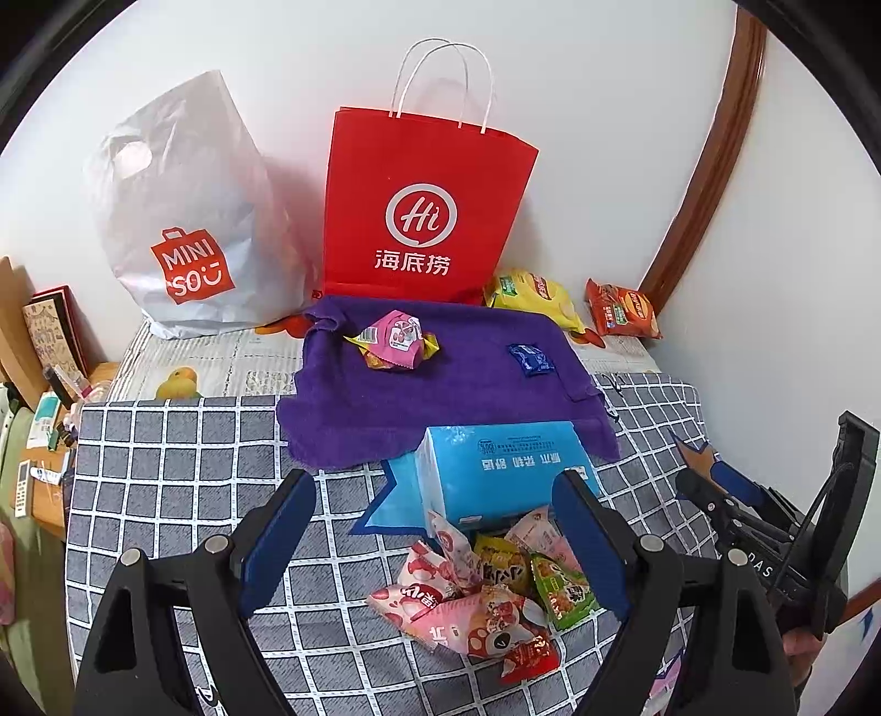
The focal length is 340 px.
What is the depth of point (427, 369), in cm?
40.5
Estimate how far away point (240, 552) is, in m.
0.065
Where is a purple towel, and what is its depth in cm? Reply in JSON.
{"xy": [440, 397], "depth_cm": 38.1}
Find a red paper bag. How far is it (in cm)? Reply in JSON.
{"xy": [424, 215], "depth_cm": 36.1}
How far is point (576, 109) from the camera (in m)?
0.365
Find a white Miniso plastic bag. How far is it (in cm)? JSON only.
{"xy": [186, 220], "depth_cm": 24.0}
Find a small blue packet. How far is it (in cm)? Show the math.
Position in the image: (529, 358)
Opposite edges: (515, 344), (545, 374)
Apparent span = sqrt((545 - 515)^2 + (374 - 344)^2) = 42 px
Real span: about 5.9 cm
Distance from the camera = focal length * real span / apparent span = 340 * 5.9 / 42 = 47.8 cm
